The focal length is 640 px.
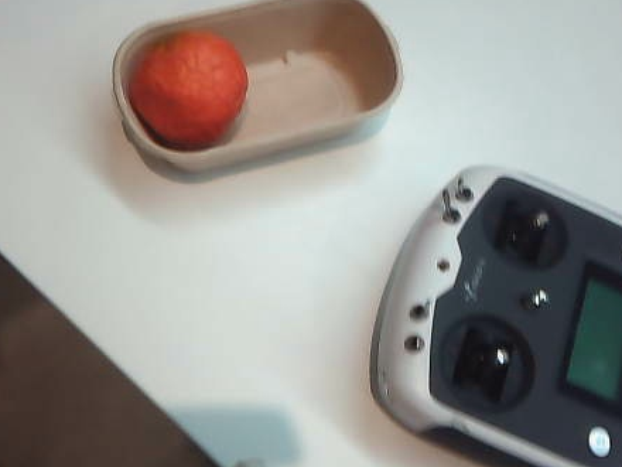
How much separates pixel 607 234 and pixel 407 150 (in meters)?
0.14

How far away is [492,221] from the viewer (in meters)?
0.39

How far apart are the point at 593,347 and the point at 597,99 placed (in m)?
0.22

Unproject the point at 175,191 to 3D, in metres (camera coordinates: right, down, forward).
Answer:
(-0.093, -0.029, 0.439)

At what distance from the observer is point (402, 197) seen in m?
0.45

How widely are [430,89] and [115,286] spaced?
10.65 inches

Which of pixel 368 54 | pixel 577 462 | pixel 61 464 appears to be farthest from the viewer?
pixel 61 464

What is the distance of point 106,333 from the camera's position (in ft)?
1.30

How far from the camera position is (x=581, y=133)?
19.06 inches

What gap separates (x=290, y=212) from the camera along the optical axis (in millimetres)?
440

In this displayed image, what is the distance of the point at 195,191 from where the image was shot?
44.1 cm

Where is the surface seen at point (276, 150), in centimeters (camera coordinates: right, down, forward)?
(-2.4, -5.7, 44.1)

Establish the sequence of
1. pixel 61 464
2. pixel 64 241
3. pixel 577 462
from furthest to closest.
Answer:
1. pixel 61 464
2. pixel 64 241
3. pixel 577 462

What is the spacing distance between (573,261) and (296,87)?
228 millimetres

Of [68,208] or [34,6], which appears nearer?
[68,208]

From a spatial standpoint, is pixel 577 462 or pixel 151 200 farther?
pixel 151 200

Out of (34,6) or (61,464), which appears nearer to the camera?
(34,6)

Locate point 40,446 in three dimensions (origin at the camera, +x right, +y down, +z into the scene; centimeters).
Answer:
(-37.6, 29.6, 88.1)

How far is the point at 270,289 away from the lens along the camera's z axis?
417 mm

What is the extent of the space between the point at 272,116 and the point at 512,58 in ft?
0.64

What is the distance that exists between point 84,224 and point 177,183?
68 millimetres

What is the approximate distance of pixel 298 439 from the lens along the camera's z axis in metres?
0.38

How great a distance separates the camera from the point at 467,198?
38.7 cm
